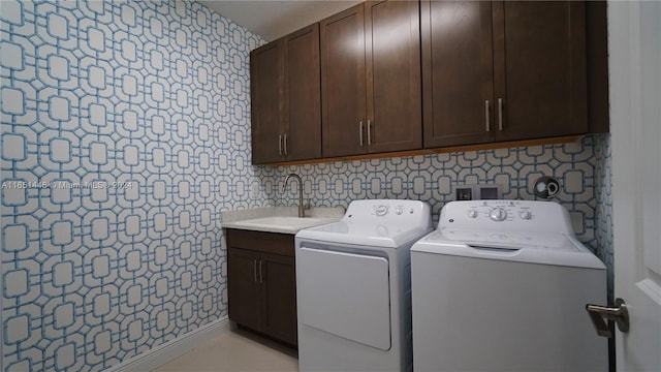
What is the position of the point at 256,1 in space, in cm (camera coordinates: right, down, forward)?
(-55, -139, 201)

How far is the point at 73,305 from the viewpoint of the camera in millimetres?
1427

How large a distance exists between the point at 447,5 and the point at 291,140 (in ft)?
4.30

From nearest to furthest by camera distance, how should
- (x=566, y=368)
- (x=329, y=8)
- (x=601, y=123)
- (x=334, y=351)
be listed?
1. (x=566, y=368)
2. (x=601, y=123)
3. (x=334, y=351)
4. (x=329, y=8)

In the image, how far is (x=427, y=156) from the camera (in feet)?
6.10

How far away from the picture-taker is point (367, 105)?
69.2 inches

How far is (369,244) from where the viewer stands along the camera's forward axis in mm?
1309

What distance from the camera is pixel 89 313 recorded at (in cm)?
148

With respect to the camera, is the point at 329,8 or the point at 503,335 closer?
the point at 503,335

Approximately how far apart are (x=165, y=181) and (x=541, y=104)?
2.23 meters

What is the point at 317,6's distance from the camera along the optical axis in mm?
2033

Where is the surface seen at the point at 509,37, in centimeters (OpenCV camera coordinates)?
(88, -73, 131)

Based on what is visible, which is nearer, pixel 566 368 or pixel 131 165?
pixel 566 368

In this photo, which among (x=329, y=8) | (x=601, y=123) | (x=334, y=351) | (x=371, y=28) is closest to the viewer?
(x=601, y=123)

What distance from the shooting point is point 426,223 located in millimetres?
1674

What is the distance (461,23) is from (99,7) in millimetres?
2033

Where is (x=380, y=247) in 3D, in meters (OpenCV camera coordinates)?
(0.24, 0.29, 1.28)

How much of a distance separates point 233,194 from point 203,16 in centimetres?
142

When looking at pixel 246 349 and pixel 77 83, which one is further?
pixel 246 349

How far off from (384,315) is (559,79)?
1355 millimetres

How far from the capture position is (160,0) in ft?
5.99

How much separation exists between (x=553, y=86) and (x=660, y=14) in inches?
37.6

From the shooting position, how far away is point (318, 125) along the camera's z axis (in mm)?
1974
